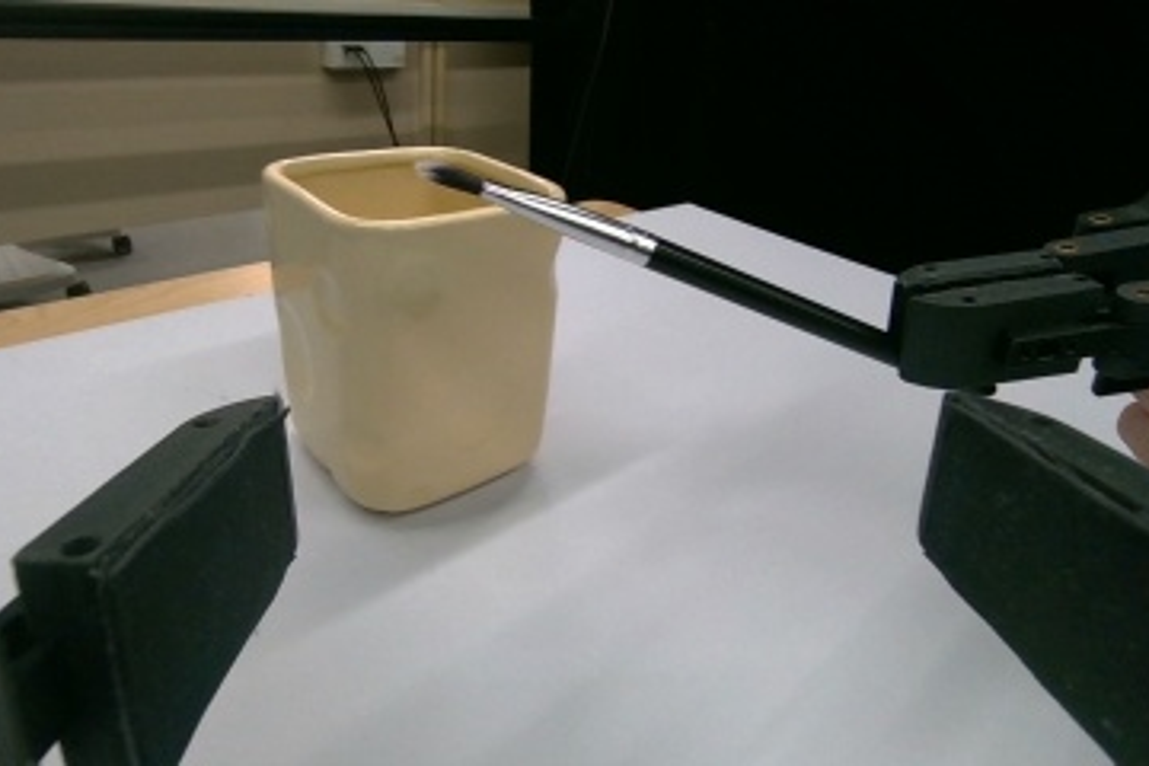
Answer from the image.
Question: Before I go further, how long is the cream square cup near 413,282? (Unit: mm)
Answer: 135

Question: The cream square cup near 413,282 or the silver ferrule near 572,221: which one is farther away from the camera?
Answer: cream square cup

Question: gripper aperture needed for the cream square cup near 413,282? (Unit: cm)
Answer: 9.4

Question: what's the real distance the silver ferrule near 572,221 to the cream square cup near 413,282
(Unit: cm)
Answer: 6.3

